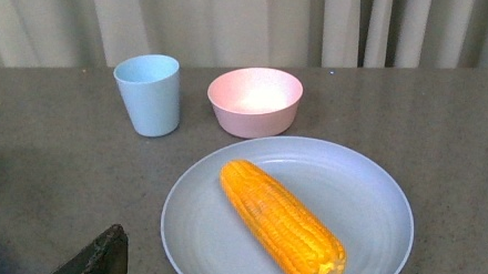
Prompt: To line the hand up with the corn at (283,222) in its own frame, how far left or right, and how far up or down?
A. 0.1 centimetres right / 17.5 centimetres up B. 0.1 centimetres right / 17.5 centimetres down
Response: B. 0.1 centimetres right / 17.5 centimetres down

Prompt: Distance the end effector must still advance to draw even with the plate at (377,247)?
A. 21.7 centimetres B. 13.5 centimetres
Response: A. 21.7 centimetres

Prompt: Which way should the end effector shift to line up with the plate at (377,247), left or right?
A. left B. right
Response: B. right

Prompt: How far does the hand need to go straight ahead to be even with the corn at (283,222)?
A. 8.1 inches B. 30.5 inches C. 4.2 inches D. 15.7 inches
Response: A. 8.1 inches

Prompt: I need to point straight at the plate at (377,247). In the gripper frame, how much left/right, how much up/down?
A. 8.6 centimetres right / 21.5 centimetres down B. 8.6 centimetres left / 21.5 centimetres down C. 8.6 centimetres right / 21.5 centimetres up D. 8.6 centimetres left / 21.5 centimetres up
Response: A. 8.6 centimetres right / 21.5 centimetres down

